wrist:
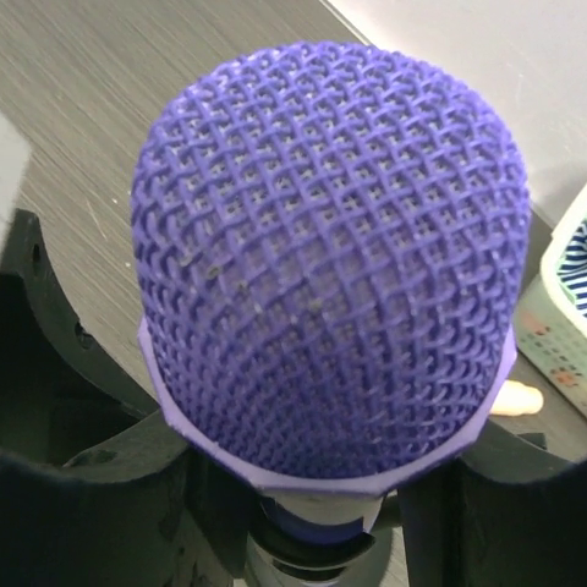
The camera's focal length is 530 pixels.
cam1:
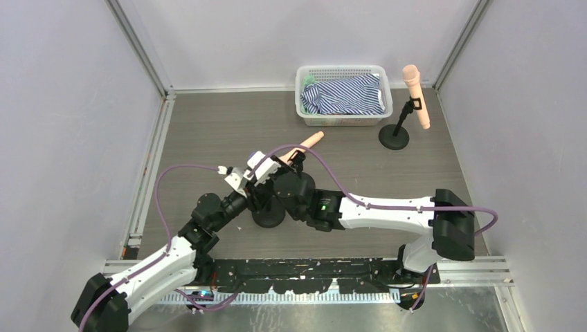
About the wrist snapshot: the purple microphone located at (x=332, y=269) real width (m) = 0.049
